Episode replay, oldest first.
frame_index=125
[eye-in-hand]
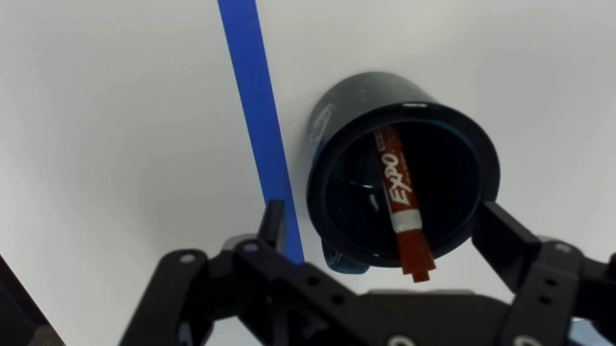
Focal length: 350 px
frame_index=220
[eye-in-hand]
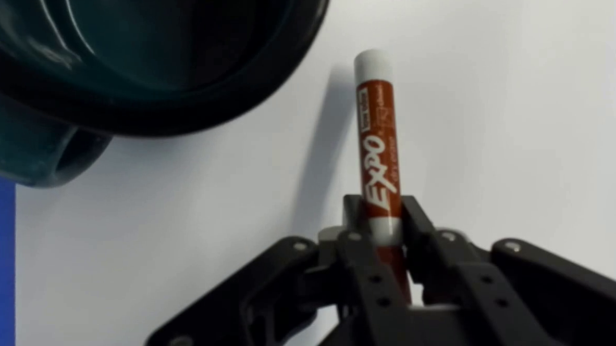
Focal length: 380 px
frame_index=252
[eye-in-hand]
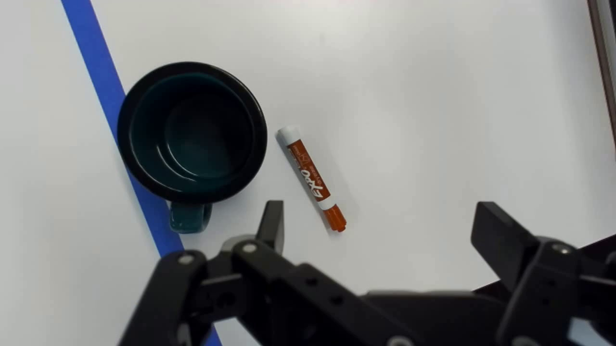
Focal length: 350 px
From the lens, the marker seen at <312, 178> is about 346 mm away.
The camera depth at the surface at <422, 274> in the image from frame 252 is 391 mm.
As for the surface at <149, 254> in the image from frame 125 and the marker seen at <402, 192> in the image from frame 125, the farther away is the surface at <149, 254> in the image from frame 125.
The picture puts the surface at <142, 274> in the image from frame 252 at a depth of 351 mm.
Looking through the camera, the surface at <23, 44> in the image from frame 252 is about 318 mm away.
